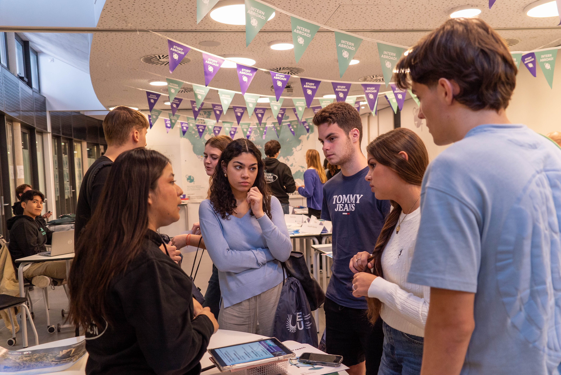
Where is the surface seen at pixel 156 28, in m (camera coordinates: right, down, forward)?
(-1.33, -1.69, 4.19)

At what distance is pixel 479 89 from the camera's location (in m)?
0.70

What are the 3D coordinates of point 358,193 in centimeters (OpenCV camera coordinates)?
(38, 3, 192)

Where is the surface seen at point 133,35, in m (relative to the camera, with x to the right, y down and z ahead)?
(-1.64, -1.70, 4.37)

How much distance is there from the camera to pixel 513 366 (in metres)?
0.67

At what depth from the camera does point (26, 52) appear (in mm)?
8844

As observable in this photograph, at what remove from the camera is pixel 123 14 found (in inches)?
148

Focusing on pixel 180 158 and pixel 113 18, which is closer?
pixel 113 18

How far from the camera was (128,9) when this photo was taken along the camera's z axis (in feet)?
12.0

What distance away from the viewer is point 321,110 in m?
2.20

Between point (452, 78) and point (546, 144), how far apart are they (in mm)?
205

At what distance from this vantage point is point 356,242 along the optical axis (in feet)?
6.23

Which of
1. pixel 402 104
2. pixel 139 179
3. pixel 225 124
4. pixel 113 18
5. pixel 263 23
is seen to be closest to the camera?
pixel 139 179

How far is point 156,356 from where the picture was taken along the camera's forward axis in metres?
0.99

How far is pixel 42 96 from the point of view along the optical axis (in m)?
9.40

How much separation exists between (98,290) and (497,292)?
0.90 meters

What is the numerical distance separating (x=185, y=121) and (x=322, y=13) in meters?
7.41

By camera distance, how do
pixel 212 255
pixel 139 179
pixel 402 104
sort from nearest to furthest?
pixel 139 179 < pixel 212 255 < pixel 402 104

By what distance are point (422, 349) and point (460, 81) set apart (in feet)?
2.83

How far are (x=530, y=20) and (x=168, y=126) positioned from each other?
7.80 meters

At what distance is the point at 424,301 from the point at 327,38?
13.3 feet

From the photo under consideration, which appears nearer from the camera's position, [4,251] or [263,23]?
[263,23]

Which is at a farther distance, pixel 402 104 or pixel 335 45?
pixel 402 104
